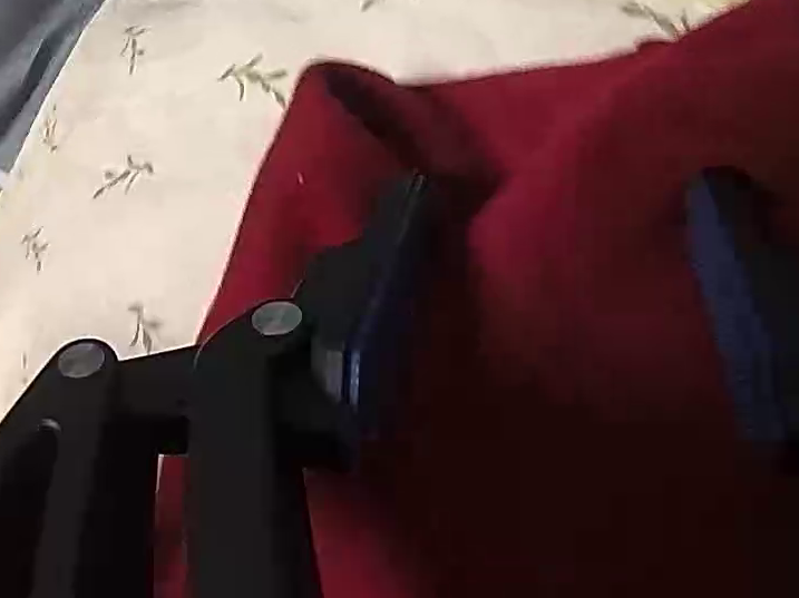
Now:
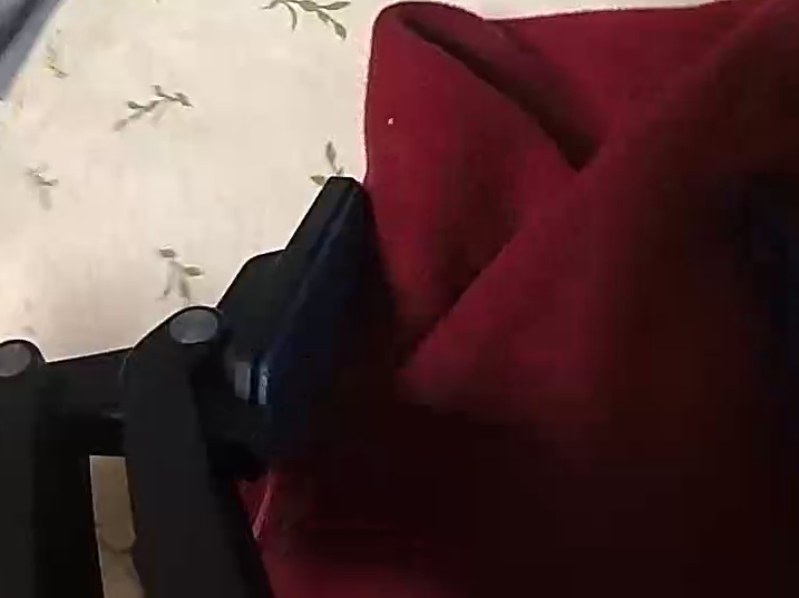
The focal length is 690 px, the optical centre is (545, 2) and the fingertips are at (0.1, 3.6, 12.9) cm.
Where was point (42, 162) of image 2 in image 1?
[37, 228]
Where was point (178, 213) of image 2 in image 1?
[145, 271]
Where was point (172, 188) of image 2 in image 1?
[140, 248]
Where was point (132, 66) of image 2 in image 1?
[109, 137]
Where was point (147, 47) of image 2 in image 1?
[122, 120]
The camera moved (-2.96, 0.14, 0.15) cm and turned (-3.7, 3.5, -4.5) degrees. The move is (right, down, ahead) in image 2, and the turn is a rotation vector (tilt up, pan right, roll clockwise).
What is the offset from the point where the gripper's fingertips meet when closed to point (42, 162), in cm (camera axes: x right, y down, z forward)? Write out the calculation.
Match in image 1: (37, 228)
Lens distortion: too large to triangulate
Depth by eye ≈ 16.2 cm
Right of the camera ≈ -15.1 cm
Down from the camera ≈ 4.8 cm
Offset = (right, down, depth) - fingertips = (-15.1, 4.8, 16.2) - (0.1, 3.6, 12.9) = (-15.2, 1.2, 3.3) cm
If I closed now, would that point be between the fingertips? no
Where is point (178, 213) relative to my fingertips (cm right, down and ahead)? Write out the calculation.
Match in image 1: (145, 271)
Lens distortion: too large to triangulate
Depth by eye ≈ 14.2 cm
Right of the camera ≈ -8.7 cm
Down from the camera ≈ 5.0 cm
Offset = (right, down, depth) - fingertips = (-8.7, 5.0, 14.2) - (0.1, 3.6, 12.9) = (-8.8, 1.4, 1.3) cm
If I closed now, would that point be between the fingertips? no
